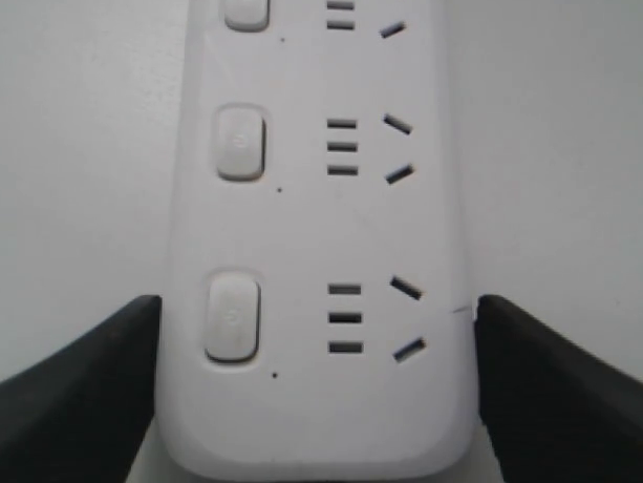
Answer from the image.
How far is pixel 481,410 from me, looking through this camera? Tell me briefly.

I'd estimate 121 mm.

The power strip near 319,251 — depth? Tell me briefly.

It's roughly 118 mm from the lens.

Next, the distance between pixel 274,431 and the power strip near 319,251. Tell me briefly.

About 39 mm, straight-line.

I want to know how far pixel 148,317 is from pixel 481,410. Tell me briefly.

roughly 77 mm

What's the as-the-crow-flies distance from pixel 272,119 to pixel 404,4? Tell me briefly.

49 mm or so.

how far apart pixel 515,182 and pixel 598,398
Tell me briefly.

It comes to 92 mm.

